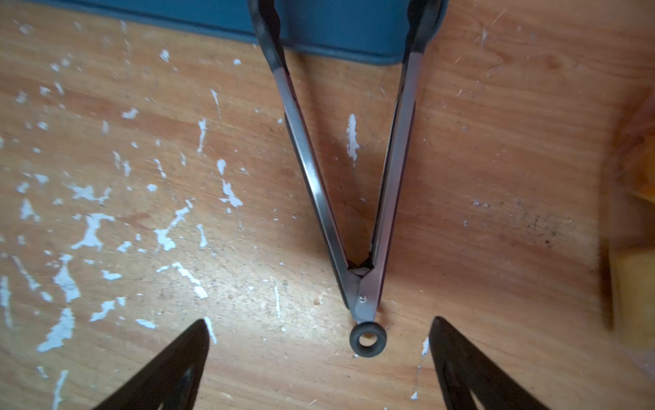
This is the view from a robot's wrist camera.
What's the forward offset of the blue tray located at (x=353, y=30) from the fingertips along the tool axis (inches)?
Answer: 5 inches.
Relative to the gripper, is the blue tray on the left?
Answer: No.
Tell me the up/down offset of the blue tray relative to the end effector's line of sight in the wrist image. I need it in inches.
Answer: 4 inches up.
